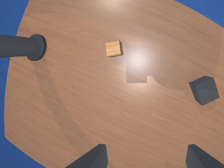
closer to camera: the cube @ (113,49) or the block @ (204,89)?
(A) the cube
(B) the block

(B) the block

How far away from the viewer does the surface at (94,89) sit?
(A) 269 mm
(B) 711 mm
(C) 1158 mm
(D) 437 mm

(D) 437 mm

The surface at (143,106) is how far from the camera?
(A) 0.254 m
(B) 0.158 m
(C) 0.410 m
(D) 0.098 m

(C) 0.410 m

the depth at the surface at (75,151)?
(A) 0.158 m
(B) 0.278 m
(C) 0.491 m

(C) 0.491 m

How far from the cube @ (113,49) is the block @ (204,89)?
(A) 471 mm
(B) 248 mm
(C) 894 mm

(B) 248 mm

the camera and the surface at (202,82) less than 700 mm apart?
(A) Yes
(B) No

(A) Yes

